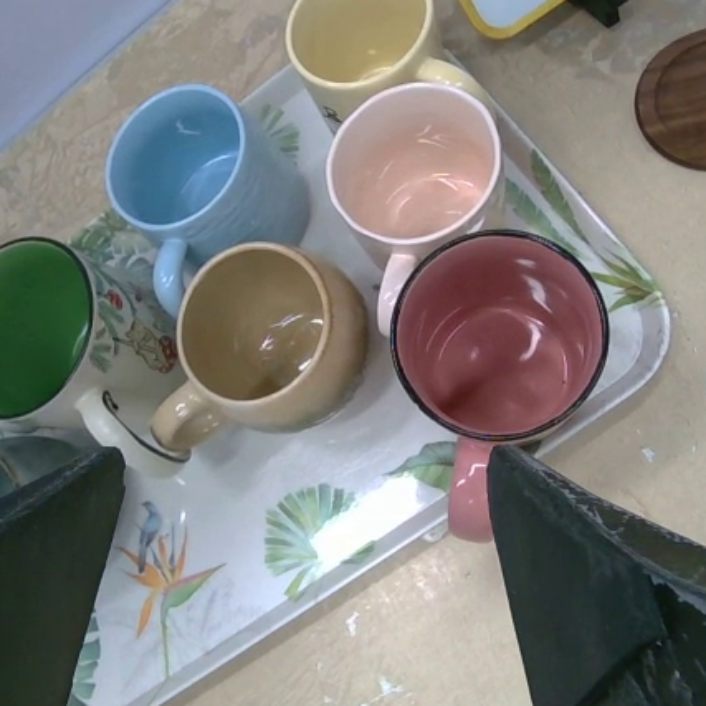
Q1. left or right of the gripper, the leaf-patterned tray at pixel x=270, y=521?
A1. left

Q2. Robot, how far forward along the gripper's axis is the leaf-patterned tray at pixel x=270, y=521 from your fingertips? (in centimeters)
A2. 10.9

